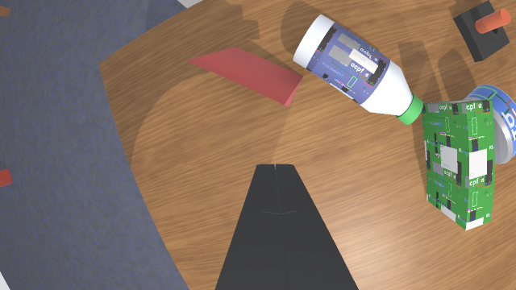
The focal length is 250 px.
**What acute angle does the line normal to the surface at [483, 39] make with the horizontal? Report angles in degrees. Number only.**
90

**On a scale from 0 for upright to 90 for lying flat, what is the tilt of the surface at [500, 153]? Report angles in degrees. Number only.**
0

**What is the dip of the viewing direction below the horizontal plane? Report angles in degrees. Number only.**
78

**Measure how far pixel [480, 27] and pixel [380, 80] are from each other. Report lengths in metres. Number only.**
0.170

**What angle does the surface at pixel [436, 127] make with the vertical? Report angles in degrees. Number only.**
0

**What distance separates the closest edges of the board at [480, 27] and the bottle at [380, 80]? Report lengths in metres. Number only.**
0.115

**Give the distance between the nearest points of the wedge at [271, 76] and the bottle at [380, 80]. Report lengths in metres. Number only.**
0.012

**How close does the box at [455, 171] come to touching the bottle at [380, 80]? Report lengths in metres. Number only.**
0.013

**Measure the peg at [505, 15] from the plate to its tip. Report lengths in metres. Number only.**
0.050

